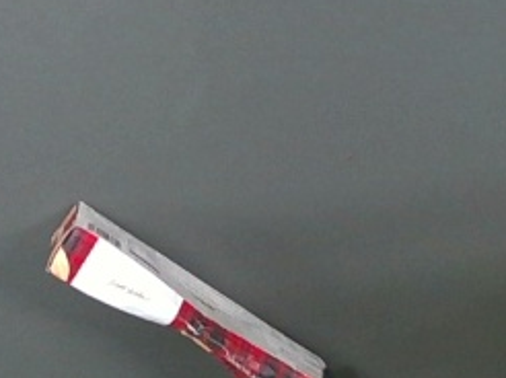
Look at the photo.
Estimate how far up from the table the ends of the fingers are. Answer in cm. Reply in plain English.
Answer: To bring its tips level with the table, the hand must descend 46.0 cm.
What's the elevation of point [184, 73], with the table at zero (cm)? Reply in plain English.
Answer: Measured up from the table, point [184, 73] is at 0.0 cm.
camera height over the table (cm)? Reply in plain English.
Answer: The lens's height over the table is 61.6 cm.
